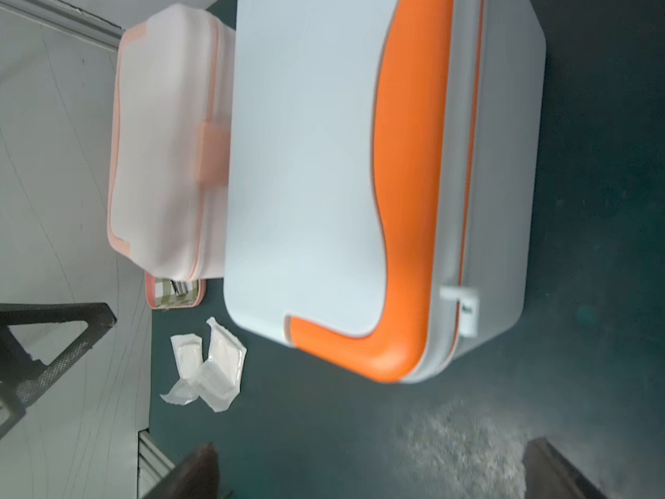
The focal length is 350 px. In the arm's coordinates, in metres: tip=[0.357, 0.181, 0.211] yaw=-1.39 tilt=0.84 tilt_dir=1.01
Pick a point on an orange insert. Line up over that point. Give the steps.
Orange insert: at (384, 356)
Spot straight below the gripper: (545, 358)
Gap right in the picture ≈ -0.027 m
Gap up in the picture ≈ 0.018 m
Picture right, in the arm's axes = (cos(yaw), sin(yaw)) = (cos(-1.39), sin(-1.39)) = (0.180, -0.984)
Picture up, in the arm's axes = (-sin(yaw), cos(yaw)) = (0.984, 0.180)
Move = gap right × picture right + gap up × picture up = -0.027 × (0.180, -0.984) + 0.018 × (0.984, 0.180) = (0.013, 0.030) m
Goal = tip + move = (0.357, 0.181) + (0.013, 0.030) = (0.370, 0.211) m
Distance to move = √(0.013² + 0.030²) = 0.033 m
Lined up before the move (within 0.02 m)? 0.033 ≥ 0.02, so no
